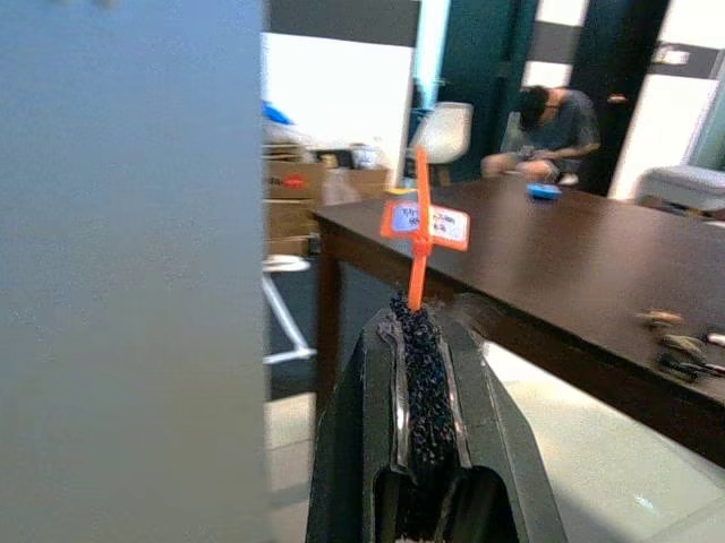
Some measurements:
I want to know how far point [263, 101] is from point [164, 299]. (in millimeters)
281 mm
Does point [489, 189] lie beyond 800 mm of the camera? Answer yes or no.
yes
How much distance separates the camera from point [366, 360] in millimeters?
79 mm
